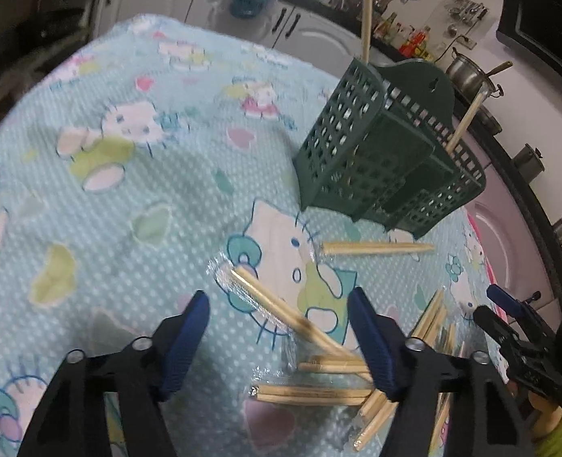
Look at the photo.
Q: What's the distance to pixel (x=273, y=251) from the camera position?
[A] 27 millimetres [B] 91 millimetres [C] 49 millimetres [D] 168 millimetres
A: [D] 168 millimetres
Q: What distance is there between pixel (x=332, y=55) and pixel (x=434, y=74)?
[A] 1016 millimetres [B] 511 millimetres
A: [A] 1016 millimetres
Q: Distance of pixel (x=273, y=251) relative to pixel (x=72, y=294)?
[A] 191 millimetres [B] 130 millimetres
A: [B] 130 millimetres
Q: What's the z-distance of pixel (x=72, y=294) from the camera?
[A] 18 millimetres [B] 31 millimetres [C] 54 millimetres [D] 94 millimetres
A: [D] 94 millimetres
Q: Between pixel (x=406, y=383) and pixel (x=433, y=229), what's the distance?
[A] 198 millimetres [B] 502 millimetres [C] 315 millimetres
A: [C] 315 millimetres
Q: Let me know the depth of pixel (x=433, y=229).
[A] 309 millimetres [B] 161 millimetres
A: [A] 309 millimetres
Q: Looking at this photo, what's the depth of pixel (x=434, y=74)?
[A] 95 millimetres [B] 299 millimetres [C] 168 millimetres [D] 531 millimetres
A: [C] 168 millimetres
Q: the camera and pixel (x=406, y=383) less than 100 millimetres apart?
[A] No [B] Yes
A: [B] Yes
